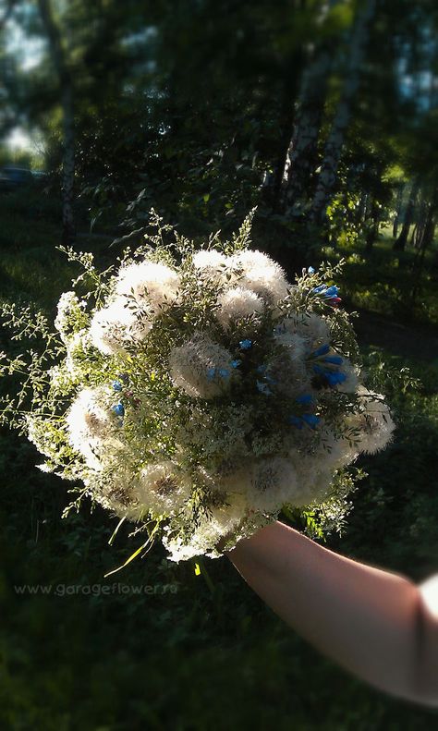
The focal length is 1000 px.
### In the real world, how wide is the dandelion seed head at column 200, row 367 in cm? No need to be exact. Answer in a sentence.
My estimate is 5 cm.

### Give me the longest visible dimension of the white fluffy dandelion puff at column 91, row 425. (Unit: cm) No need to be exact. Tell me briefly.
7 cm, roughly.

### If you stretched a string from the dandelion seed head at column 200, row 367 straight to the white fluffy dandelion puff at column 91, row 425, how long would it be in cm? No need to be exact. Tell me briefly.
Best guess: 16 cm.

